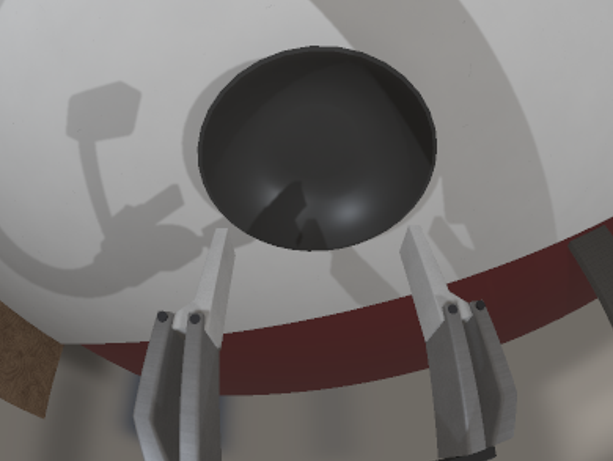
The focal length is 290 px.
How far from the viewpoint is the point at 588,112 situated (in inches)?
7.11

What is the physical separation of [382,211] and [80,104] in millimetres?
286

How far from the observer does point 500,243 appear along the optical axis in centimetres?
32.7

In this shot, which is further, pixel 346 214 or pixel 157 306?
pixel 157 306

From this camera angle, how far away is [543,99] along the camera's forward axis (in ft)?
0.60

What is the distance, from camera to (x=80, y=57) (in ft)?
0.49

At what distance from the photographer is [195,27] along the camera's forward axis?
15.2cm

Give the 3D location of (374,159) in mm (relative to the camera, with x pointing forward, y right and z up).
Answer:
(228, 57, 59)

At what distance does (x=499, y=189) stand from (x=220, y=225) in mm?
303

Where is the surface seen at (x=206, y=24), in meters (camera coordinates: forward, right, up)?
(0.151, -0.069, 0.139)

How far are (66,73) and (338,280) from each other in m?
0.38

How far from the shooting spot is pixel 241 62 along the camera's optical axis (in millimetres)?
174

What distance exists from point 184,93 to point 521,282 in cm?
289.3

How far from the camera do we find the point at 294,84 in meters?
0.18

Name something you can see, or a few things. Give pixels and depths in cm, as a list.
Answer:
- bowl (316, 148): 22.4 cm

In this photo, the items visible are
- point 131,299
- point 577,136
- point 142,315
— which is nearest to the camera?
point 577,136

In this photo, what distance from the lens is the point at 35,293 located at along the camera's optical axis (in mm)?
422
